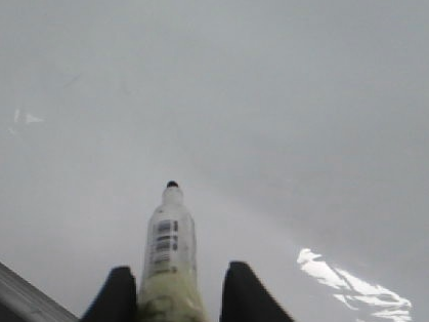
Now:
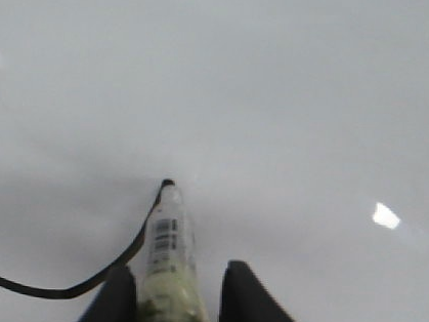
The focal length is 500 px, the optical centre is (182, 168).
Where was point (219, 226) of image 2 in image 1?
[345, 244]
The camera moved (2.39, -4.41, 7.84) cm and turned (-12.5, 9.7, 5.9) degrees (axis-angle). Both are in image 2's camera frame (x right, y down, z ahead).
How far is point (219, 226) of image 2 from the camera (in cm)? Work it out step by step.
In image 1: (345, 244)
Lens distortion: small
With the camera's turn undone = (345, 244) rotated by (12.5, -9.7, -5.9) degrees = (256, 121)
Disparity in y = 121 − 226 = -105 px
Pixels from centre = 121 − 168 = -47 px
Depth = (focal length × move down − pixels from centre × move ahead) ÷ disparity = (500 × (-4.41) − (-47) × 7.84) ÷ (-105) = (-2205 − (-368.48)) ÷ (-105) = -1836.52 ÷ (-105) = 17.5 cm
